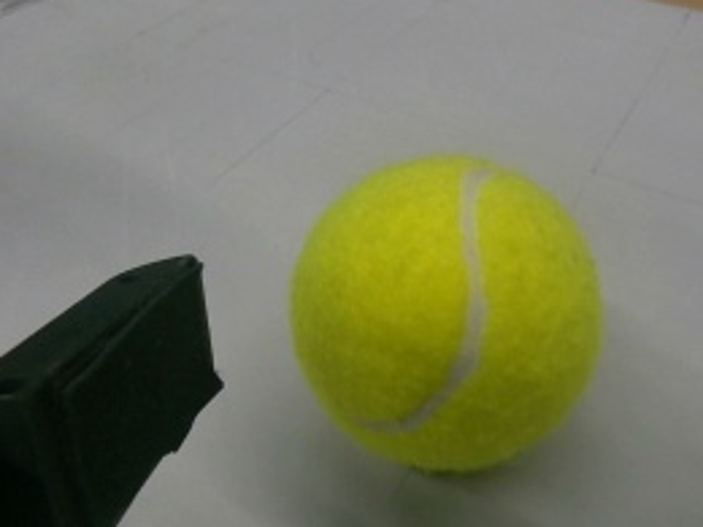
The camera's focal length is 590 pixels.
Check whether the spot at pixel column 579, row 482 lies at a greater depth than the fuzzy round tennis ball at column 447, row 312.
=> Yep
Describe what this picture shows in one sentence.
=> A yellow-green tennis ball with a white seam rests on a pale grey surface, with a dark gripper finger reaching in from the left.
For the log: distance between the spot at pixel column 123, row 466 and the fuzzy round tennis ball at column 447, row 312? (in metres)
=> About 0.051 meters
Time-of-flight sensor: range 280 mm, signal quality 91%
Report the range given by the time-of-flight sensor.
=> 280 mm
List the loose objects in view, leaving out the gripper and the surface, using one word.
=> Ball
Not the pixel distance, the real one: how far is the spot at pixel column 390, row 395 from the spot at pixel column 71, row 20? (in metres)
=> About 0.315 meters
